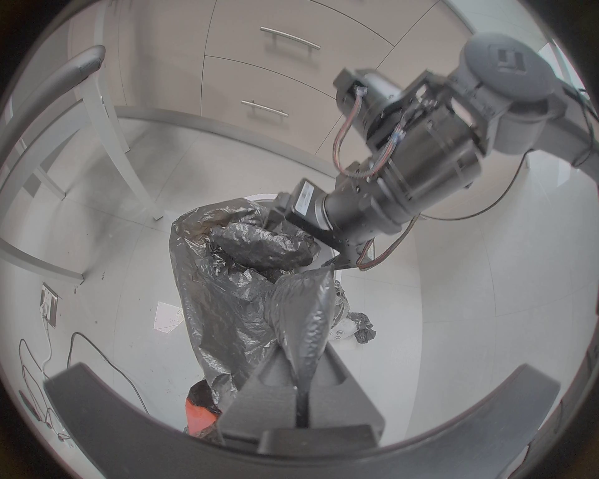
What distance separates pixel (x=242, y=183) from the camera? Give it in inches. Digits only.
21.0
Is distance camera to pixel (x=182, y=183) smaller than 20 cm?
no
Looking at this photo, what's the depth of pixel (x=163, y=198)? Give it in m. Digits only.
0.405
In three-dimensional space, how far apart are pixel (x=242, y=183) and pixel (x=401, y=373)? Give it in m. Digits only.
1.067
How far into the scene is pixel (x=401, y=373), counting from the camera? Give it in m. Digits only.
0.538
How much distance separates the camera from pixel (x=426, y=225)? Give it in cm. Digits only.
81.1
